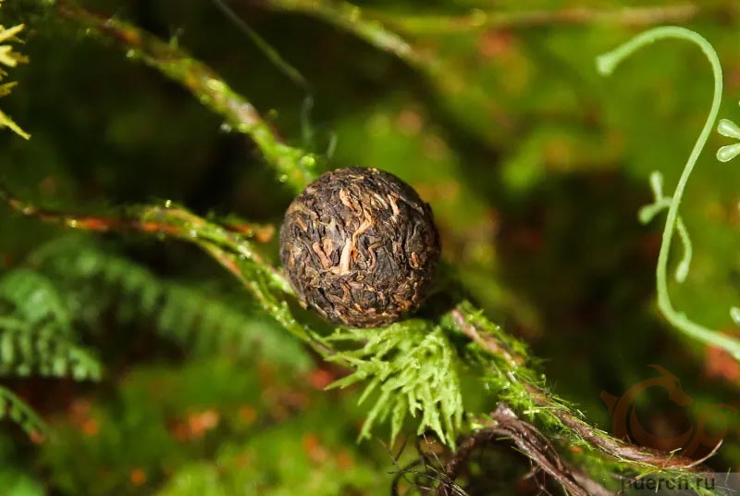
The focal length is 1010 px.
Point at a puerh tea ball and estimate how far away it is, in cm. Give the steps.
Location: (360, 247)
Opposite edges: (310, 184), (410, 312)
Size in pixels = √((410 − 310)² + (312 − 184)²) = 162 px
Physical size ≈ 2.3 cm
Depth = focal length × physical size / size in pixels = 1010 × 2.3 / 162 = 14.3 cm
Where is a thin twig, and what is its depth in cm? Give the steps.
Location: (565, 413)
Opposite edges: (452, 315), (693, 468)
Size in pixels = √((693 − 452)² + (468 − 315)²) = 285 px
Physical size ≈ 4.0 cm
Depth = focal length × physical size / size in pixels = 1010 × 4.0 / 285 = 14.2 cm
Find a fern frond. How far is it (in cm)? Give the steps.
Location: (164, 303)
Opposite edges: (36, 253), (308, 361)
Size in pixels = √((308 − 36)² + (361 − 253)²) = 293 px
Physical size ≈ 5.9 cm
Depth = focal length × physical size / size in pixels = 1010 × 5.9 / 293 = 20.3 cm
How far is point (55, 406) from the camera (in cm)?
20.0
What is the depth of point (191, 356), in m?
0.211
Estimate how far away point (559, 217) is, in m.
0.232
